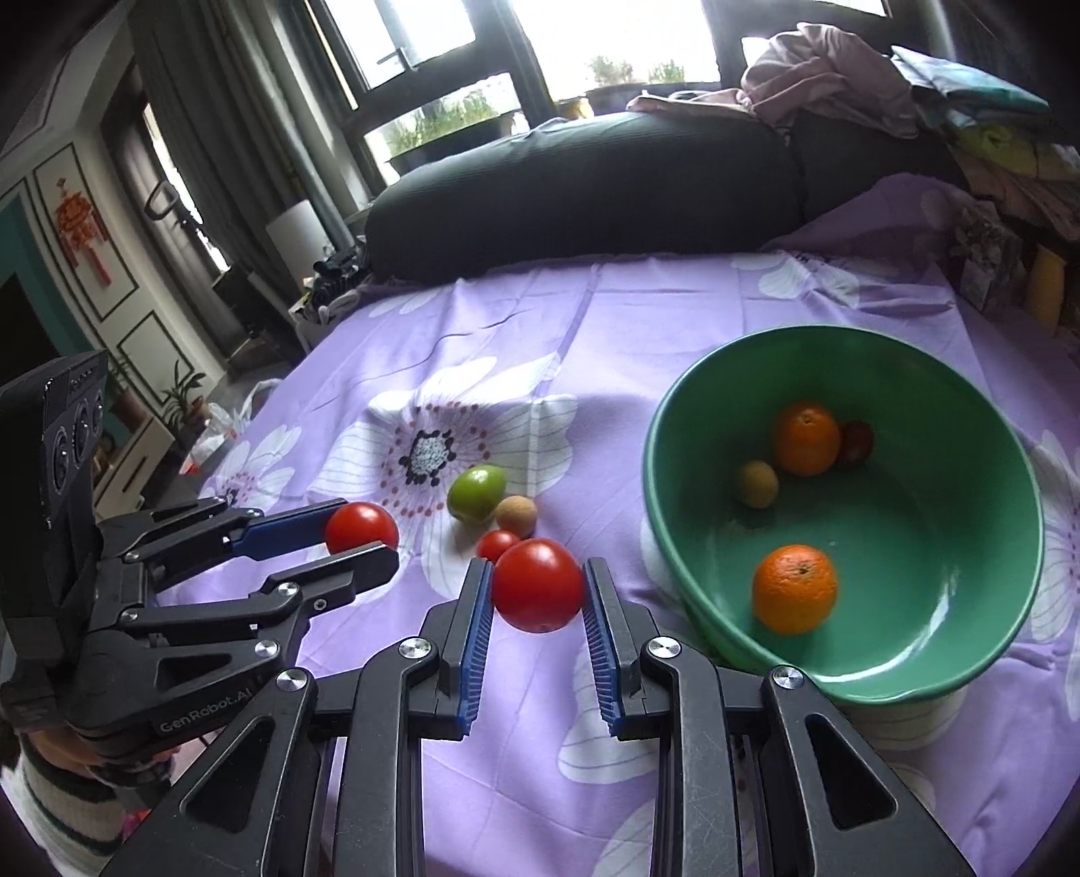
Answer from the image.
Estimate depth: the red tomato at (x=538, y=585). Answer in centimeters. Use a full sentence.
The distance from the camera to the red tomato at (x=538, y=585) is 10.8 centimeters.
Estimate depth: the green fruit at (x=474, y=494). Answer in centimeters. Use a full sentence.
The distance from the camera to the green fruit at (x=474, y=494) is 25.6 centimeters.
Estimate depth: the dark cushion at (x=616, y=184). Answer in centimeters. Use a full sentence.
The distance from the camera to the dark cushion at (x=616, y=184) is 46.4 centimeters.
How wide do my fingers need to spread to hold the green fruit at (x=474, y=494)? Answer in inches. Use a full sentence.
Measured across, the green fruit at (x=474, y=494) comes to 1.2 inches.
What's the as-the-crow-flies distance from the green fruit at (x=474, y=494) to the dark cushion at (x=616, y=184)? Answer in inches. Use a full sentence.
From the green fruit at (x=474, y=494) to the dark cushion at (x=616, y=184) it is 18.6 inches.
